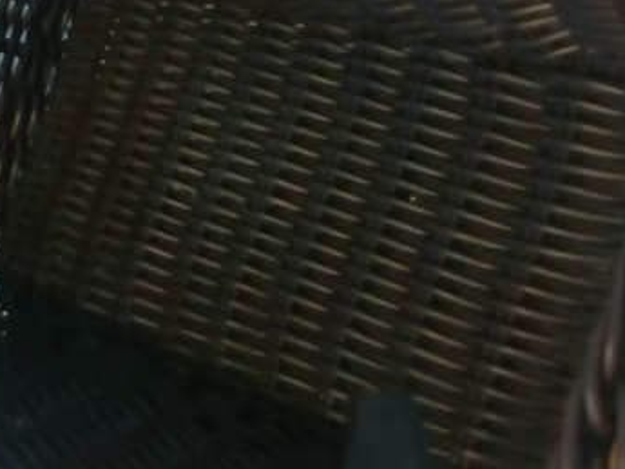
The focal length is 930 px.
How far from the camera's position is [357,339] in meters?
0.299

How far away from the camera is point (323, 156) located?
32.0cm

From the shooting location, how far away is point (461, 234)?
292mm

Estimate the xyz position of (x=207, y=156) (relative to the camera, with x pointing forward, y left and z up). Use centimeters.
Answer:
(34.1, 3.9, 2.9)

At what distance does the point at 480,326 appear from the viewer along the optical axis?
0.930 feet

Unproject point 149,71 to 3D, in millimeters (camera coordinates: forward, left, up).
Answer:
(360, 64, 64)

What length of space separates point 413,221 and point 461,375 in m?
0.050

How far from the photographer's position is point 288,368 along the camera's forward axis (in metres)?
0.307

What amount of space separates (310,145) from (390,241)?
1.84 inches

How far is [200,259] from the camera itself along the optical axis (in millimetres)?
333

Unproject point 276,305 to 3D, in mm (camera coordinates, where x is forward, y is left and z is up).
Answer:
(315, 12, -24)

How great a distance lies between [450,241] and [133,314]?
0.120m

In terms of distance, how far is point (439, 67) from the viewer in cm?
30.8

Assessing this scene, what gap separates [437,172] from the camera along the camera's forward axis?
0.985ft

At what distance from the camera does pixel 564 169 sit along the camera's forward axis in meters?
0.284

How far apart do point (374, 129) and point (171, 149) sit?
82 mm

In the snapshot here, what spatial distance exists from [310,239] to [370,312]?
0.033m

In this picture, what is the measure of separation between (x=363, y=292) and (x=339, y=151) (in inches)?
1.95
